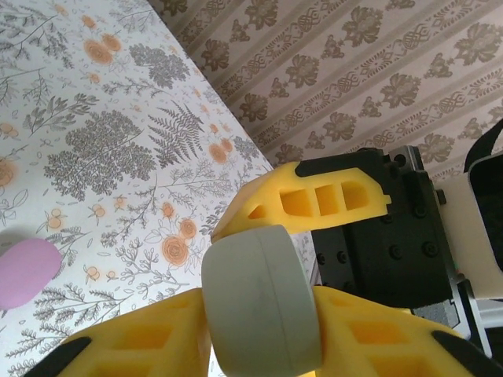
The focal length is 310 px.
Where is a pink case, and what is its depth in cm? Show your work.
Location: (30, 263)
Edge pixels: (30, 239), (30, 299)
Span in the image = 299 - 239 = 60 px
Real span ~ 4.9 cm
Distance = focal length * real span / span in the image = 310 * 4.9 / 60 = 25.3 cm
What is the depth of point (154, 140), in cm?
45.0
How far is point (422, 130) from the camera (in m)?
0.611
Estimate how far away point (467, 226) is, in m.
0.129
